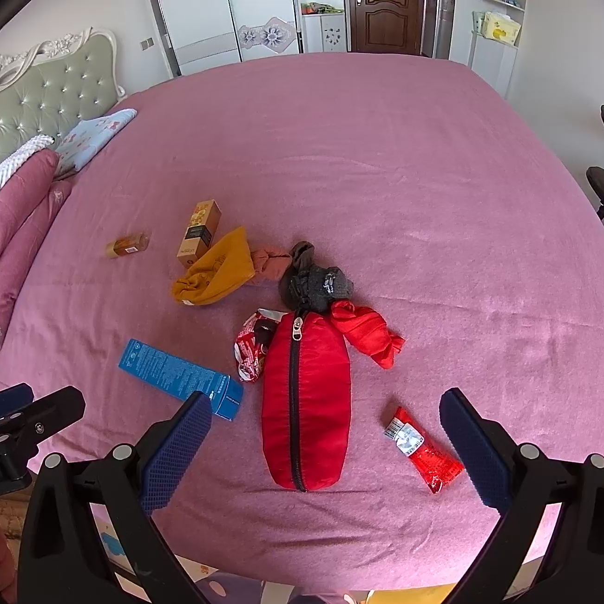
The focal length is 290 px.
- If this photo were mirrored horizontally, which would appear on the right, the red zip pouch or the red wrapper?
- The red zip pouch
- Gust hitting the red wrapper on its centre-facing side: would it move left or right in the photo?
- Right
